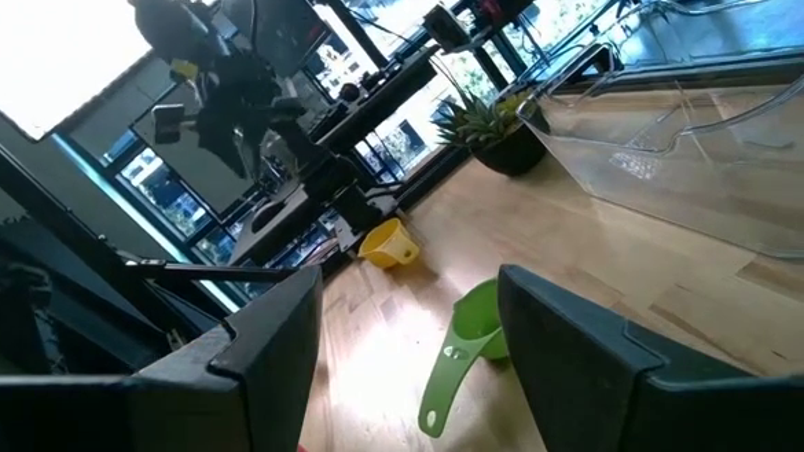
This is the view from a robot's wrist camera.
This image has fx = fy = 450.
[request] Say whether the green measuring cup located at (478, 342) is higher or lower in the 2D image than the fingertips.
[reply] lower
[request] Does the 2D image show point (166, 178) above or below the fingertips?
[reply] above
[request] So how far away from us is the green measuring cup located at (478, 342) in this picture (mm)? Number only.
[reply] 330
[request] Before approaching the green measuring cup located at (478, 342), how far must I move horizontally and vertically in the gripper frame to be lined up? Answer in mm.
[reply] 68 right and 154 down
